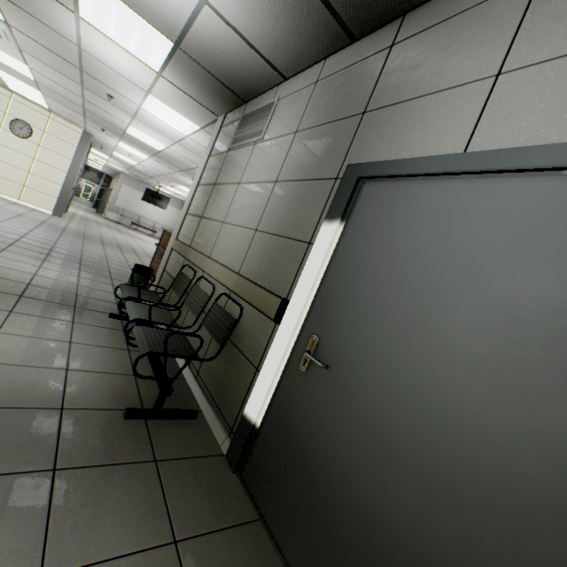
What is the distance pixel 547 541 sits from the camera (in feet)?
2.64

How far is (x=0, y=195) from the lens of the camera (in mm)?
9570

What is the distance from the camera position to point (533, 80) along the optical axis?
3.94 feet

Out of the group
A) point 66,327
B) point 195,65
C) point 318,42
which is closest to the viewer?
point 318,42

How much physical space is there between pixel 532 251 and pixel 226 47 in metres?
3.40

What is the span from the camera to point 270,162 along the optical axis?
2.84m

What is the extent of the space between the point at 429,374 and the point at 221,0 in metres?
3.26

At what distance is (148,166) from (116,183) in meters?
10.5

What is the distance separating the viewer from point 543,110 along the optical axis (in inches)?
44.9

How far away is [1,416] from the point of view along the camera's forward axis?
1.59 m

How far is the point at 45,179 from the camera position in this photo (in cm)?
1009

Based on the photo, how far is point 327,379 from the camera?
1.54m

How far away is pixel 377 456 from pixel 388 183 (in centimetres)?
138

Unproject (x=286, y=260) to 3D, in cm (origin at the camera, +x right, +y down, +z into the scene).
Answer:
(2, -18, 216)

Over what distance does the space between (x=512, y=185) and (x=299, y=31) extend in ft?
7.52

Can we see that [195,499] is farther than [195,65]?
No

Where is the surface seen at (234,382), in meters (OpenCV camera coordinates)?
(-0.38, 0.77, 2.22)

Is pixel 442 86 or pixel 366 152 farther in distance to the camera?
pixel 366 152

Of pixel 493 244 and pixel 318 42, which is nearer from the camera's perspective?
pixel 493 244

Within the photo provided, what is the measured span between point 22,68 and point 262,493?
9.53 m

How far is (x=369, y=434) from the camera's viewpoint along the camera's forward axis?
1.28m

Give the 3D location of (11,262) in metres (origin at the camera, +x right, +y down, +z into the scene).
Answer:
(-3.83, -0.29, 3.98)

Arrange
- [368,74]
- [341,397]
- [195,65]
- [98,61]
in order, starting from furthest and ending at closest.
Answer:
[98,61]
[195,65]
[368,74]
[341,397]
